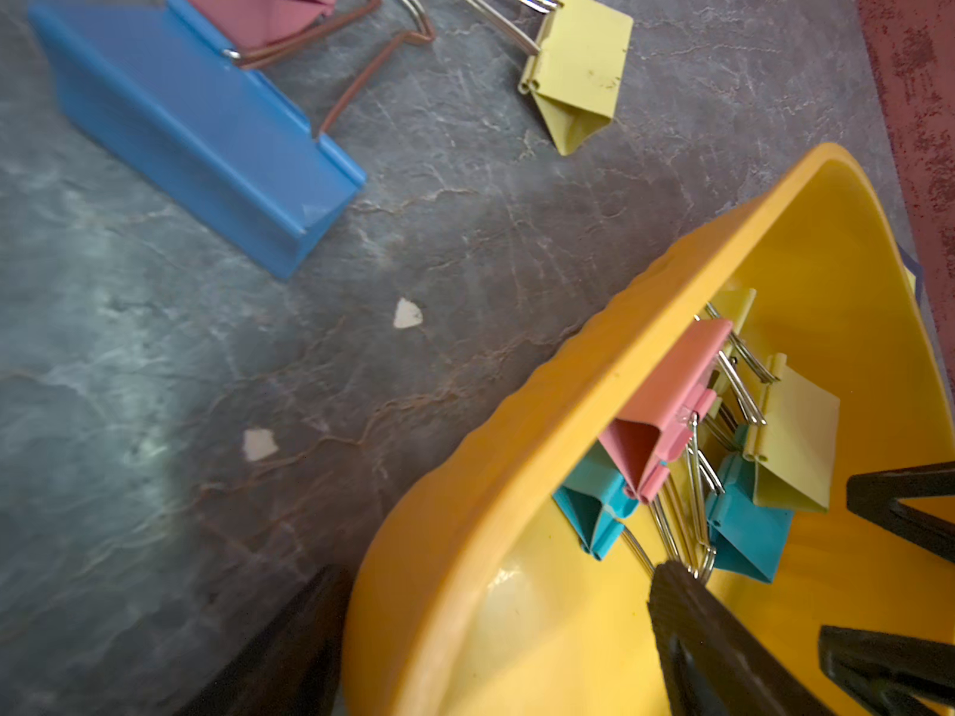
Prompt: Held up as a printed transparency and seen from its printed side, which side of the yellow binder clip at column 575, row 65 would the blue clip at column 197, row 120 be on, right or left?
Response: left

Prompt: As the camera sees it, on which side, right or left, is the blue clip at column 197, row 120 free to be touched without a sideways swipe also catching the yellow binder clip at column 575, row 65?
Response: left

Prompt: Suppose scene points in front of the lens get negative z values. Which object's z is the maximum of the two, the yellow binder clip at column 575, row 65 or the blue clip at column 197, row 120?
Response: the blue clip

